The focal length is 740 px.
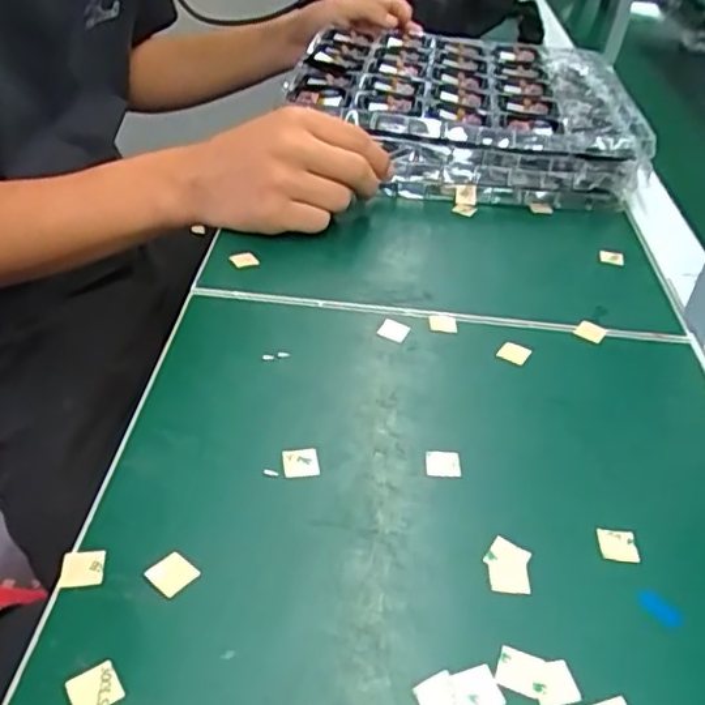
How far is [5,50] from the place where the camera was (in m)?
0.586

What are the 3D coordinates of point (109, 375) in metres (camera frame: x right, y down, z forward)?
(-0.218, 0.020, 0.658)

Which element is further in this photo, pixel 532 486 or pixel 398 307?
pixel 398 307

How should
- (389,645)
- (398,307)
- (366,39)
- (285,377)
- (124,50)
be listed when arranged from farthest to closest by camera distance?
(124,50)
(366,39)
(398,307)
(285,377)
(389,645)

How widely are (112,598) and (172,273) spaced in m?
0.549

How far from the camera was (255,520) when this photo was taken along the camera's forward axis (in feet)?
1.009

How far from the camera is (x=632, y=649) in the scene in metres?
0.272

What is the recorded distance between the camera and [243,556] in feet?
0.960

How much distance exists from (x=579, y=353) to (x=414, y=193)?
20.0cm

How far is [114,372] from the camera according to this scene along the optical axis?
0.659 m

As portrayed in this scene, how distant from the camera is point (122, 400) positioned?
0.647 m

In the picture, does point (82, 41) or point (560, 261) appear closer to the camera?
point (560, 261)

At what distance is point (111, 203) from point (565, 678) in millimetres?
405

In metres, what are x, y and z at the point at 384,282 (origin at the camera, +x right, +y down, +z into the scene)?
(0.020, -0.044, 0.463)

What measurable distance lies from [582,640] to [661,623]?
1.32 inches

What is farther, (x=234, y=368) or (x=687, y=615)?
(x=234, y=368)

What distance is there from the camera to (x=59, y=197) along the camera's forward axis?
1.684ft

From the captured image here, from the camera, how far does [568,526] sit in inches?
12.43

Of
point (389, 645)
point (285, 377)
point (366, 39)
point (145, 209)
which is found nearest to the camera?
point (389, 645)

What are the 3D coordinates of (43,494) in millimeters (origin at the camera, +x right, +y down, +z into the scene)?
(-261, 120, 623)

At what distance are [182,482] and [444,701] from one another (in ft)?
0.468

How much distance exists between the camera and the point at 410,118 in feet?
1.727

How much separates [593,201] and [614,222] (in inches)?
1.14
